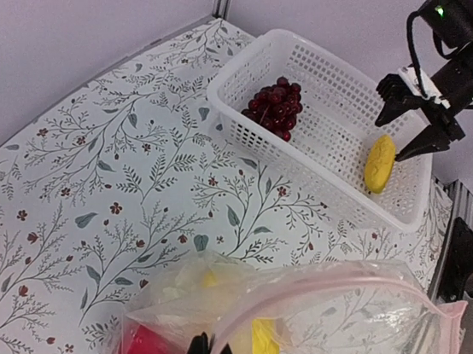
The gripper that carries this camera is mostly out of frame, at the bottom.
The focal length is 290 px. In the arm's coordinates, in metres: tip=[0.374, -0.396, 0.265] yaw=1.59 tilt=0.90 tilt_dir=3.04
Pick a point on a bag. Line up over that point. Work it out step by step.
Bag: at (348, 333)
Going straight down, the gripper lands at: (178, 335)
Error right in the image ≈ 0.243 m
Error up in the image ≈ -0.013 m
Image right, in the arm's axes = (cos(yaw), sin(yaw)) = (cos(1.59), sin(1.59)) = (-0.019, 1.000)
Image up, in the arm's axes = (-sin(yaw), cos(yaw)) = (-1.000, -0.019)
Move = error right × image right + error up × image up = 0.243 × (-0.019, 1.000) + (-0.013) × (-1.000, -0.019) = (0.008, 0.243) m
Target = tip + move = (0.374, -0.396) + (0.008, 0.243) = (0.382, -0.153) m
Length of the move = √(0.008² + 0.243²) = 0.243 m
Already lined up (within 0.02 m)? 0.243 ≥ 0.02, so no
